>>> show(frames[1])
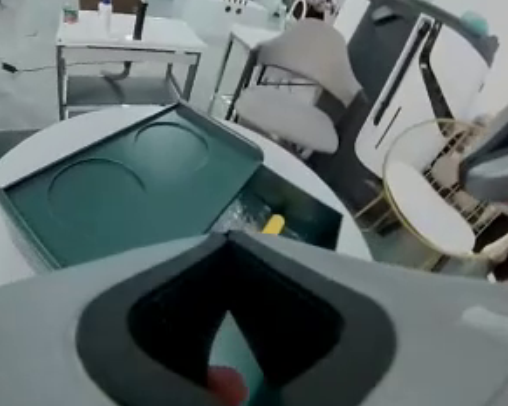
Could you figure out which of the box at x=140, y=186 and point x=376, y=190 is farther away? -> Point x=376, y=190.
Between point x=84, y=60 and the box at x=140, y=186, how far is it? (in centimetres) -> ~104.3 cm.
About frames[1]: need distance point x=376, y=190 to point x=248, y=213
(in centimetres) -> ~121.4 cm.
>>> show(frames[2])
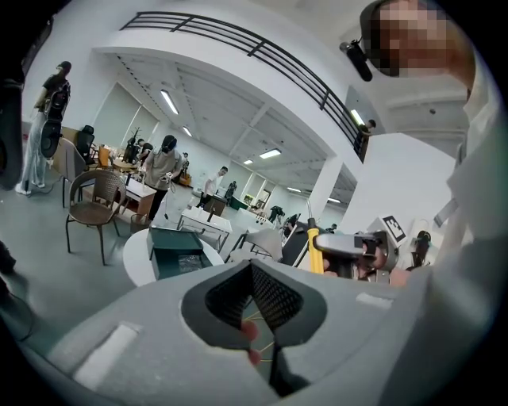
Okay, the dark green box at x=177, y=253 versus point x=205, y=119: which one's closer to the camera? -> The dark green box at x=177, y=253.
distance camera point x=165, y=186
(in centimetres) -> ~166.7 cm.
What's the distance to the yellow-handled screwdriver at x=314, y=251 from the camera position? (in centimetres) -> ~16.5 cm.
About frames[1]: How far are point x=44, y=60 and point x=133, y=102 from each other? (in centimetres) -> ~147.8 cm.
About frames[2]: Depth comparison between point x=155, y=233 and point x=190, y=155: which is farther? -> Point x=190, y=155.
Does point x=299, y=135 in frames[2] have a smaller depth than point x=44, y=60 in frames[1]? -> No.
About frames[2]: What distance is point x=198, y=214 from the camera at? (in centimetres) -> ~148.4 cm.
